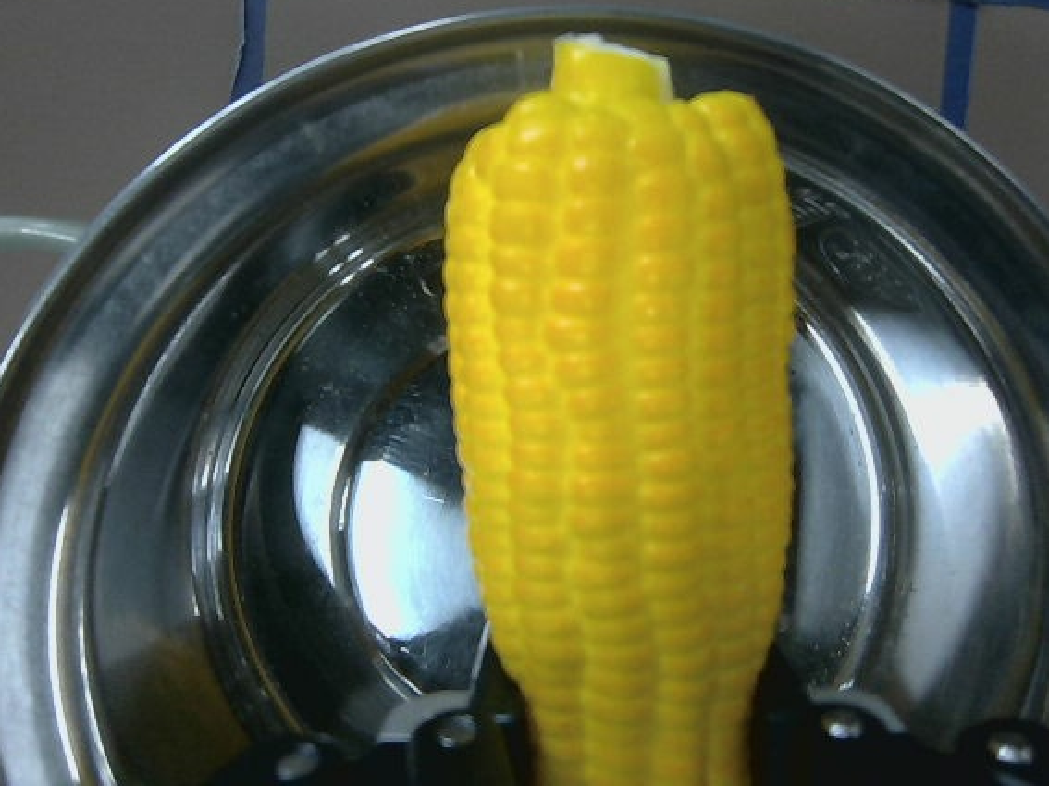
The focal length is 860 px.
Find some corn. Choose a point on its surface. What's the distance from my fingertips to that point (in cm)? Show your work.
Where the fingertips would meet: at (622, 654), depth ≈ 16.0 cm
Corn: at (618, 235), depth ≈ 11.1 cm
Forward = object depth - fingertip depth = 11.1 - 16.0 = -4.9 cm
Right of the fingertips ≈ -0.4 cm
Down from the fingertips ≈ -7.2 cm
Total distance = sqrt(forward^2 + right^2 + down^2) = sqrt((-4.9)^2 + (-0.4)^2 + (-7.2)^2) = 8.7 cm
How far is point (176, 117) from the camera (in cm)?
27.9
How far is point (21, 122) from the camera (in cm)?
27.5
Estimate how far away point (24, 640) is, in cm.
16.6
